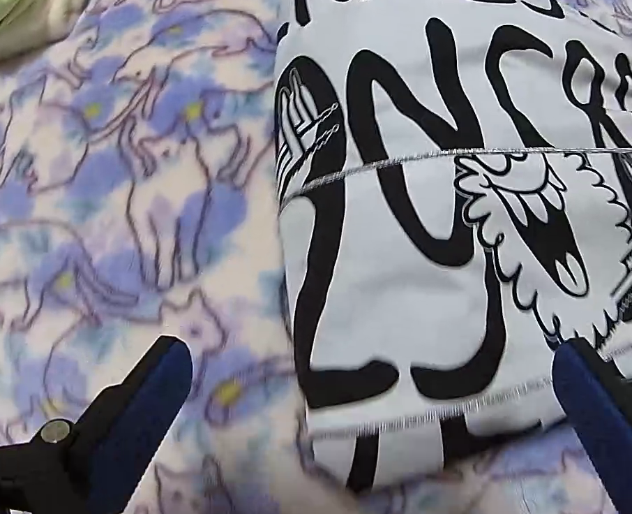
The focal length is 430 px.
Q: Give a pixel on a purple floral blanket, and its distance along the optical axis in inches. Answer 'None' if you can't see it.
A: 90,164, 9.6 inches
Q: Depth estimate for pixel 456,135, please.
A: Pixel 456,135 is at a depth of 7.3 inches.
